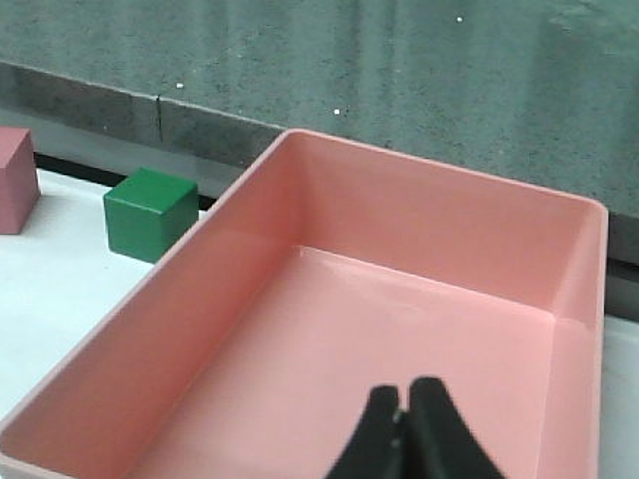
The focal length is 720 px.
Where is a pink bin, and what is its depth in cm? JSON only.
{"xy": [353, 267], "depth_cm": 56.6}
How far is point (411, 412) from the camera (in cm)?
10.1
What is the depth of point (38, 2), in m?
0.686
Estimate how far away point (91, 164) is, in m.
0.615
